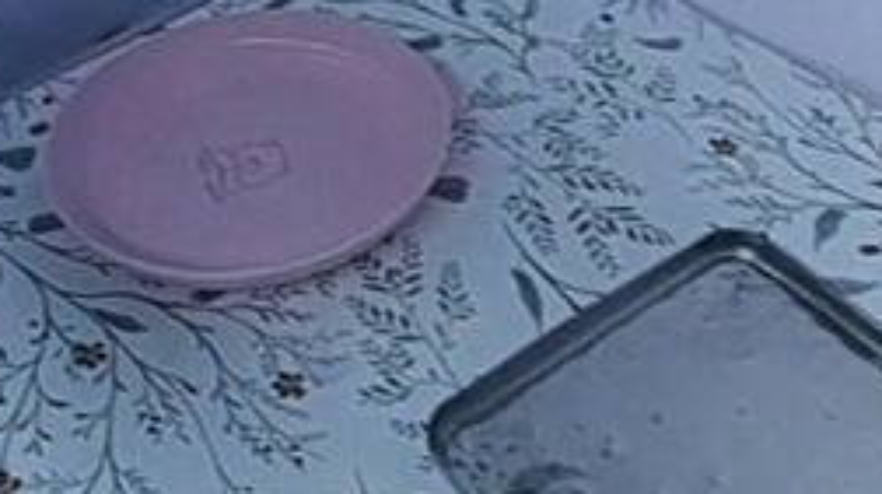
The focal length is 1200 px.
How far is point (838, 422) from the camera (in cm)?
44.5
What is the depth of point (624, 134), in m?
0.597
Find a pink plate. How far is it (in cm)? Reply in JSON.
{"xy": [246, 152], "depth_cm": 58.7}
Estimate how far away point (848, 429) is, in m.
0.443
